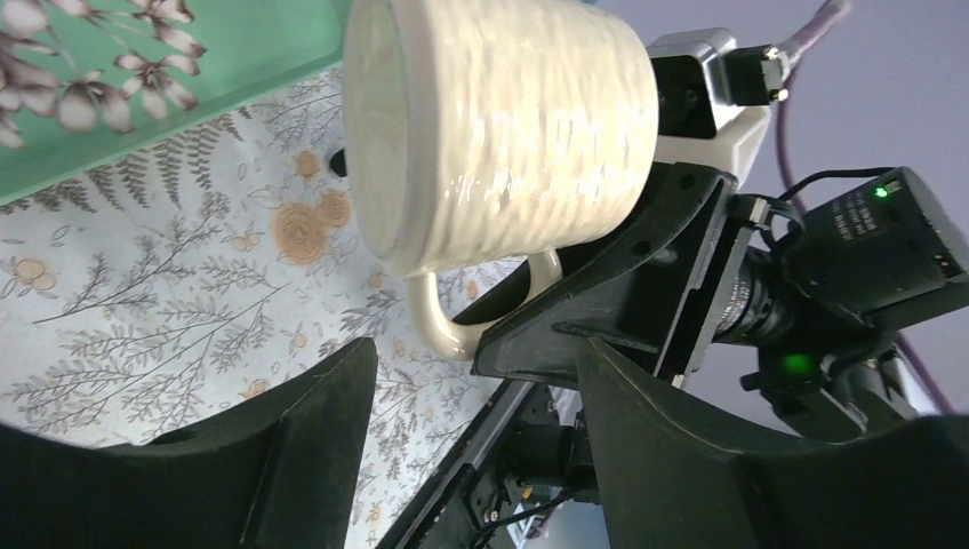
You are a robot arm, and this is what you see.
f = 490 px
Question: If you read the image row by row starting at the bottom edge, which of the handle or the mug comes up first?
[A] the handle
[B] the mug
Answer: [A] the handle

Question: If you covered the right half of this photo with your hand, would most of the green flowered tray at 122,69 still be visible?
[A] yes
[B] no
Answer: [A] yes

